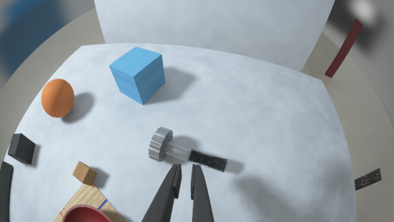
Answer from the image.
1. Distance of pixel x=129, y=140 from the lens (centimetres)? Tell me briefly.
17.4 centimetres from the camera.
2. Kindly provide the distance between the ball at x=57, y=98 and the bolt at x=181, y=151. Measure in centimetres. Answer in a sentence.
They're about 20.4 centimetres apart.
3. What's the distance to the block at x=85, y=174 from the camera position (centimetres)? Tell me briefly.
12.1 centimetres.
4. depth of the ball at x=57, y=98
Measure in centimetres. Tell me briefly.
Around 14.8 centimetres.
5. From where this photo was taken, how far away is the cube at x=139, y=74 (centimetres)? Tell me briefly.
Approximately 17.1 centimetres.
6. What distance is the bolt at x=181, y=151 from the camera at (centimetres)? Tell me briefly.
Maybe 14.5 centimetres.
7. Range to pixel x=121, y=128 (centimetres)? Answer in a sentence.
The depth is 18.4 centimetres.
